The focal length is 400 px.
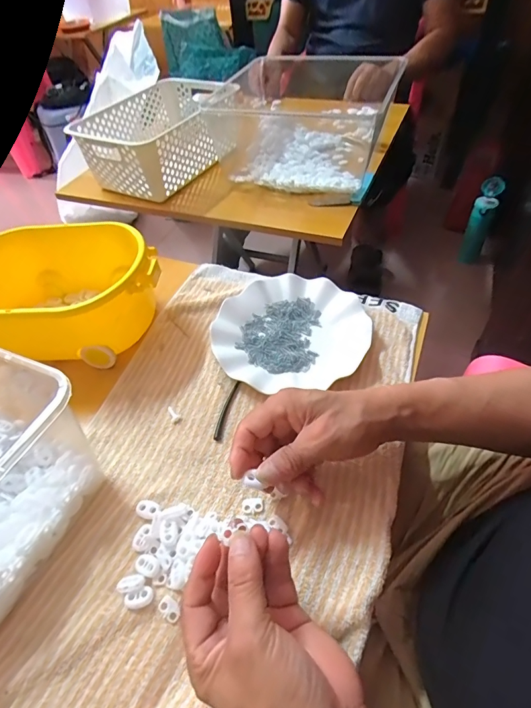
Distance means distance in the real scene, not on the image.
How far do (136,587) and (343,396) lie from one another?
226 millimetres

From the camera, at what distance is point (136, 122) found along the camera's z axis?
83.8 cm

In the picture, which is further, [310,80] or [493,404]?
[310,80]

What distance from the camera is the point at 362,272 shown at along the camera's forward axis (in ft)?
4.39

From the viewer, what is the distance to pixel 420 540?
15.42 inches

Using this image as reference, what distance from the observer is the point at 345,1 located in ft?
3.66

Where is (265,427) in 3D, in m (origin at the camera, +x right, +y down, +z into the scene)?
(0.000, 0.059, 0.322)

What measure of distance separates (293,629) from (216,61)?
153.9cm

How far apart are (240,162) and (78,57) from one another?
2.03 metres

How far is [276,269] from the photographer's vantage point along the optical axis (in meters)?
1.38

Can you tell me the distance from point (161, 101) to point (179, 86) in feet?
0.17

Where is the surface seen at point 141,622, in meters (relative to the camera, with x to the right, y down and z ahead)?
(-0.097, 0.209, 0.310)

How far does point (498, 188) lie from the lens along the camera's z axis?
1222mm

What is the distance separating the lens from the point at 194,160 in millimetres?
771

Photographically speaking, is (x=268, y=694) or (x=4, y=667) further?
(x=4, y=667)

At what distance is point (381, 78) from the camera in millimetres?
1067

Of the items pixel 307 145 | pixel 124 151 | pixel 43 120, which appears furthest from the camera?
pixel 43 120

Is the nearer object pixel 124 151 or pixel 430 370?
pixel 124 151

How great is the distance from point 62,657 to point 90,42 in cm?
269.4

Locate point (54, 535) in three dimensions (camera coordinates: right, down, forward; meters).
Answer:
(-0.177, 0.153, 0.335)

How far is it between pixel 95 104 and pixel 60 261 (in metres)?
0.90

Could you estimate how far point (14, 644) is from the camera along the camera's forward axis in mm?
311

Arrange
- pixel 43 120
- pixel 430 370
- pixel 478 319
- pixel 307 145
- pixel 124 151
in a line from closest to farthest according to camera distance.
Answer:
pixel 124 151 → pixel 307 145 → pixel 430 370 → pixel 478 319 → pixel 43 120
